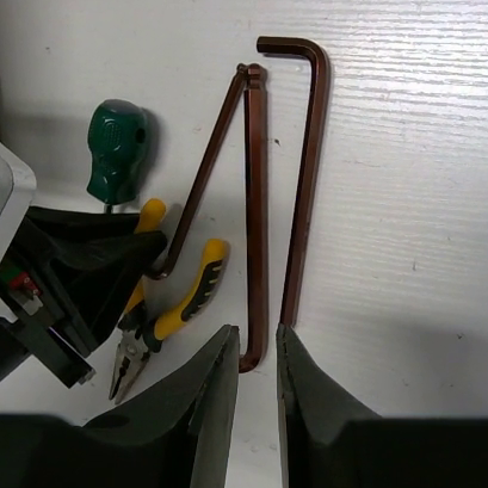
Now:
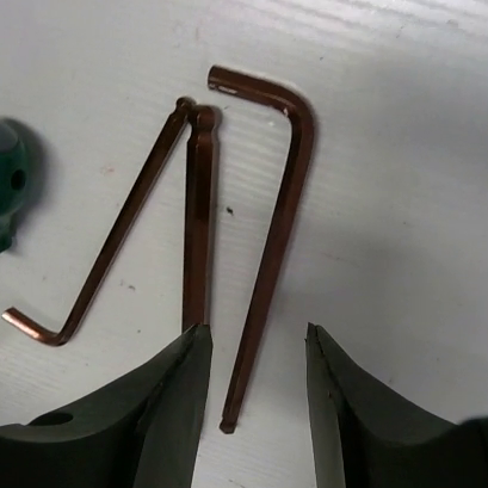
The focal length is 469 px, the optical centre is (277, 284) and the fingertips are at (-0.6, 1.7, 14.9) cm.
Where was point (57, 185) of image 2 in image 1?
[166, 147]
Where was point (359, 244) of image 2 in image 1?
[368, 150]
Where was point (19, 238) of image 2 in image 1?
[141, 189]
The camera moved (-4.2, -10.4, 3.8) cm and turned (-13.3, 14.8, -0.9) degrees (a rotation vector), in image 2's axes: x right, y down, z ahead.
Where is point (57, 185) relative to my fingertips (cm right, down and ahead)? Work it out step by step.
Match in image 1: (166, 147)
Lens distortion: small
Corrected for the turn = (166, 147) rotated by (13.3, -14.8, 0.9) degrees = (8, -10)
Disparity in y = -10 - 185 = -195 px
Pixels from centre = -10 - 284 = -294 px
Depth = (focal length * move down - pixels from centre * move ahead) / disparity = (469 * (-10.4) - (-294) * 3.8) / (-195) = (-4877.6 - (-1117.2)) / (-195) = -3760.4 / (-195) = 19.3 cm
Right of the camera = (x - centre x) * depth / focal length = (57 - 277) * 19.3 / 469 = -9.1 cm
Down from the camera = (y - centre y) * depth / focal length = (185 - 284) * 19.3 / 469 = -4.1 cm
From the fingertips = (right, down, depth) - fingertips = (-9.1, -4.1, 19.3) - (-0.6, 1.7, 14.9) = (-8.5, -5.8, 4.4) cm
Would the fingertips close on that exact spot? no
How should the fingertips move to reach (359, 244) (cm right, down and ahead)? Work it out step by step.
Match in image 1: (368, 150)
Lens distortion: small
Corrected for the turn = (368, 150) rotated by (13.3, -14.8, 0.9) degrees = (251, 25)
Disparity in y = 25 - 244 = -219 px
Pixels from centre = 25 - 284 = -259 px
Depth = (focal length * move down - pixels from centre * move ahead) / disparity = (469 * (-10.4) - (-259) * 3.8) / (-219) = (-4877.6 - (-984.2)) / (-219) = -3893.4 / (-219) = 17.8 cm
Right of the camera = (x - centre x) * depth / focal length = (359 - 277) * 17.8 / 469 = 3.1 cm
Down from the camera = (y - centre y) * depth / focal length = (244 - 284) * 17.8 / 469 = -1.5 cm
From the fingertips = (right, down, depth) - fingertips = (3.1, -1.5, 17.8) - (-0.6, 1.7, 14.9) = (3.7, -3.2, 2.9) cm
Would the fingertips close on that exact spot? no
